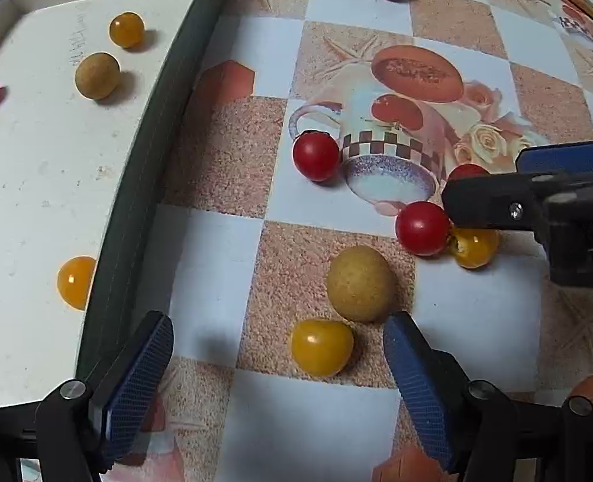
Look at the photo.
> please estimate depth for the spot at <513, 95>
A rough figure will do.
About 0.18 m.
> From where this photo was taken, how far away is the spot at <119, 201>? A rough figure will do.
About 0.12 m.
> How far away from the viewer does the spot at <361, 178> sit? A rough figure will do.
About 0.16 m.
